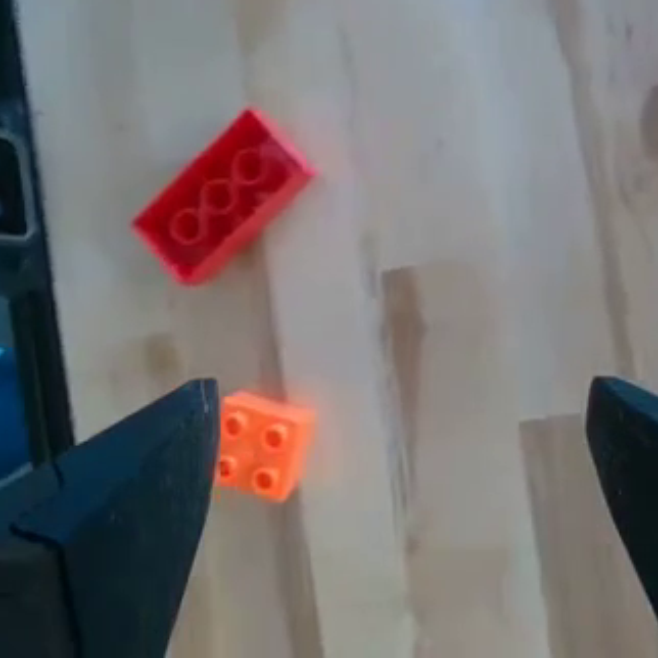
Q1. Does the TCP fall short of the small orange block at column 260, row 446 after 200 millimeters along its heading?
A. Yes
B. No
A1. B.

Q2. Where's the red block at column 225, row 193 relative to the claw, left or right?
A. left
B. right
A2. A.

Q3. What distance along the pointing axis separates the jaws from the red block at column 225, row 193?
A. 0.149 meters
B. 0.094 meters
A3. A.

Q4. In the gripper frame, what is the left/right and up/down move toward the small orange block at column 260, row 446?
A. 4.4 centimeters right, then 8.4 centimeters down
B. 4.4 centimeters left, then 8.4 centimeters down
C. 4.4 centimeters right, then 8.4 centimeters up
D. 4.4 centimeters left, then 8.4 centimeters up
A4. B.

